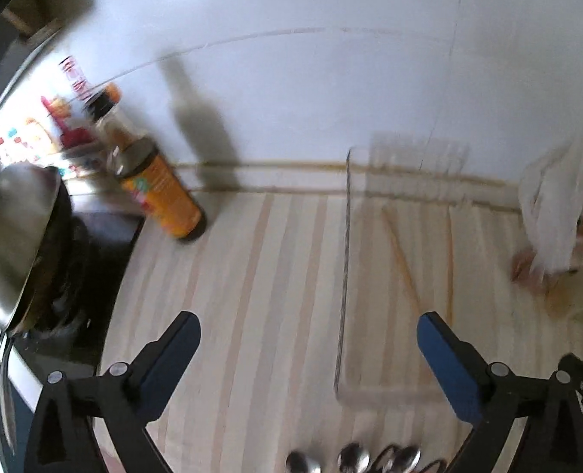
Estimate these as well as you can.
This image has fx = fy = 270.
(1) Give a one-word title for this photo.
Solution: Countertop
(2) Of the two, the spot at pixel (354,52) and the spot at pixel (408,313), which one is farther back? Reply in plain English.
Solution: The spot at pixel (408,313), I'd say.
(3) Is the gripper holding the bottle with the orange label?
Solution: No, it isn't.
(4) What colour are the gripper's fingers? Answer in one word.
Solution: Black
